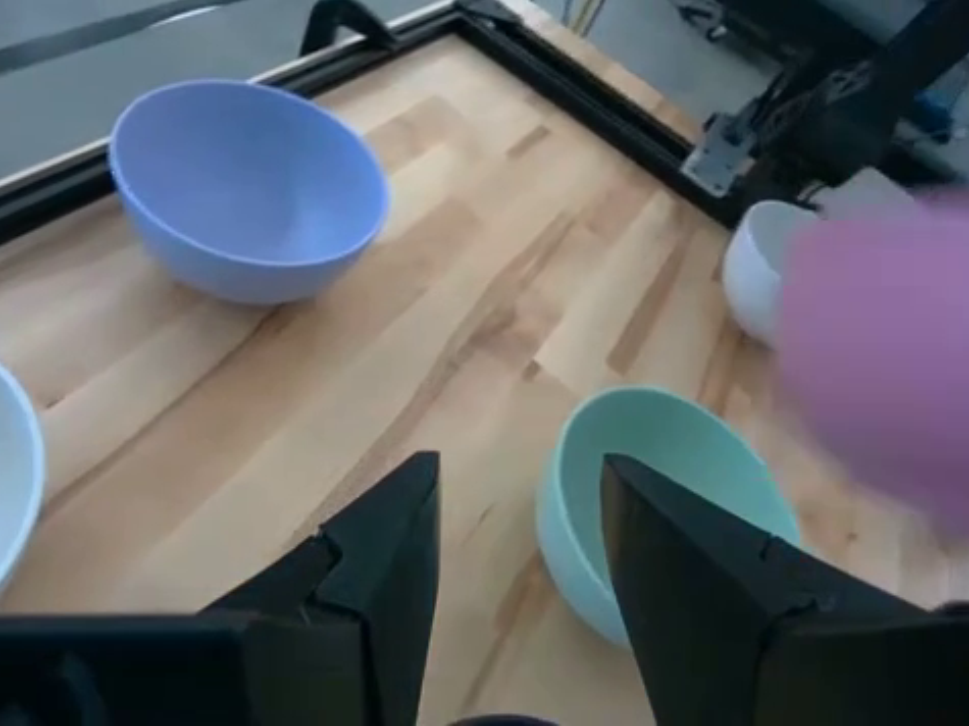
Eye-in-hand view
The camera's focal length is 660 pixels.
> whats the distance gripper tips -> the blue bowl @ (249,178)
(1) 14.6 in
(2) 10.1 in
(1)
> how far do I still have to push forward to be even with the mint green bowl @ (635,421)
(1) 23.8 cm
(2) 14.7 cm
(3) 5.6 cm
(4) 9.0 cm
(1)
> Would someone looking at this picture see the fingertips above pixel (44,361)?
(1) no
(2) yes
(1)
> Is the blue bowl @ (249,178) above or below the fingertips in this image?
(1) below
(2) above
(2)
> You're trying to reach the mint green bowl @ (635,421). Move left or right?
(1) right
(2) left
(1)
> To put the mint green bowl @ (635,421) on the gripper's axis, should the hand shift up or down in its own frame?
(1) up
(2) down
(2)
